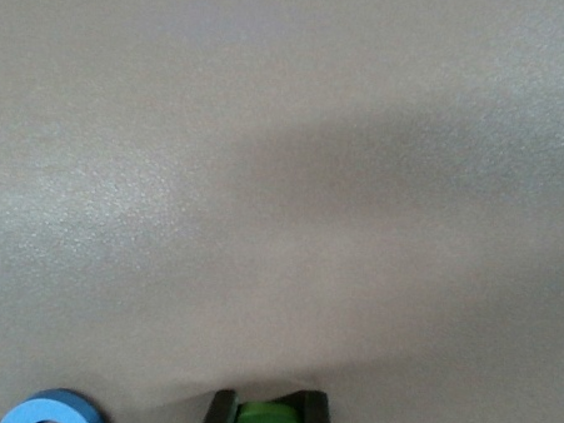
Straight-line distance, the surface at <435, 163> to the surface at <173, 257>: 8.6 cm.
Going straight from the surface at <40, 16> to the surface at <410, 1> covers 11.0 cm.
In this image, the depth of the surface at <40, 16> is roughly 15.1 cm.
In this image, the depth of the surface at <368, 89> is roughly 14.8 cm.
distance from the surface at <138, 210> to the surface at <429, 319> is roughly 9.8 cm
